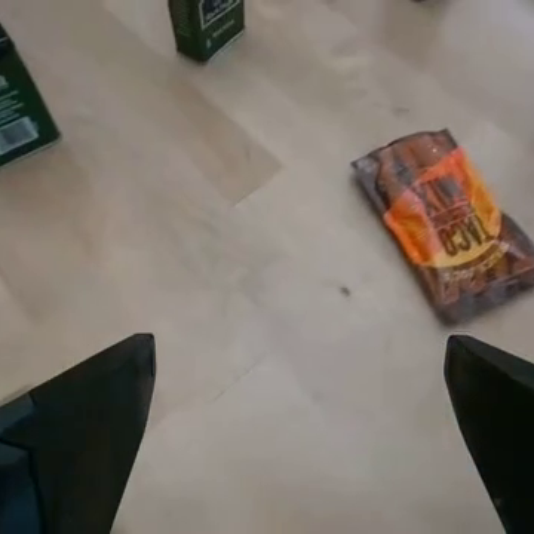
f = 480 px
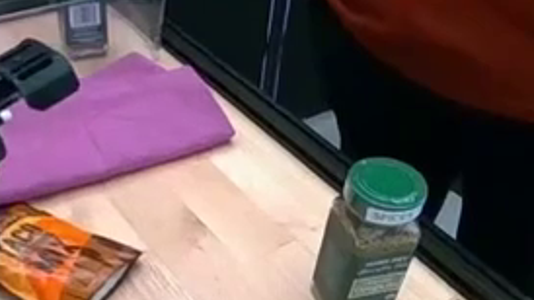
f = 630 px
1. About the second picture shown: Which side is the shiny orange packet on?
left
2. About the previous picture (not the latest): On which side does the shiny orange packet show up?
right
